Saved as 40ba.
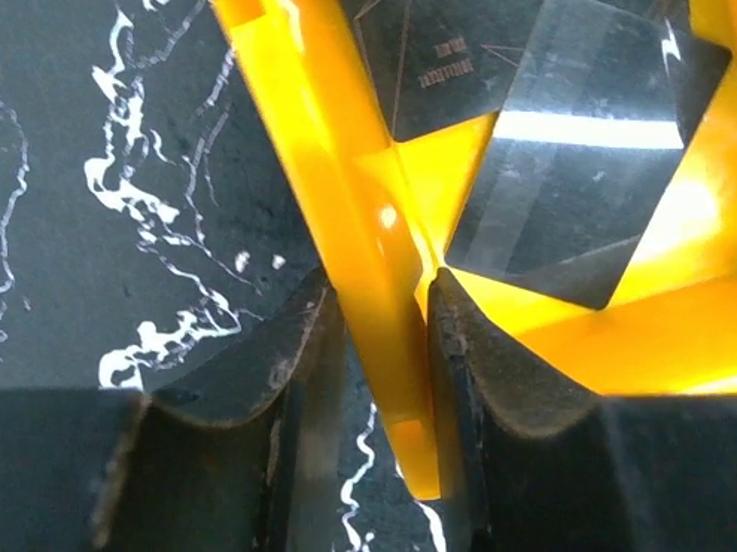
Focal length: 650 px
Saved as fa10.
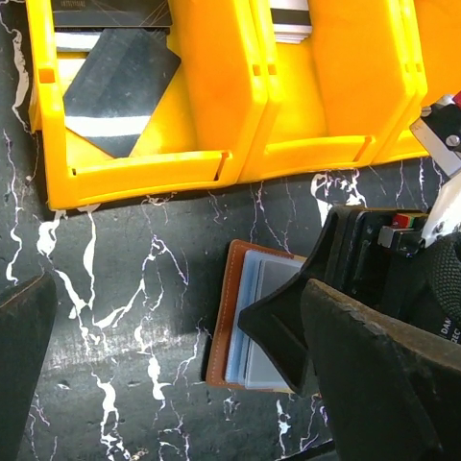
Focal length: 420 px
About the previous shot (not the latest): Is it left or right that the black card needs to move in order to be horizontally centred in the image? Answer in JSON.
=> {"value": "left"}
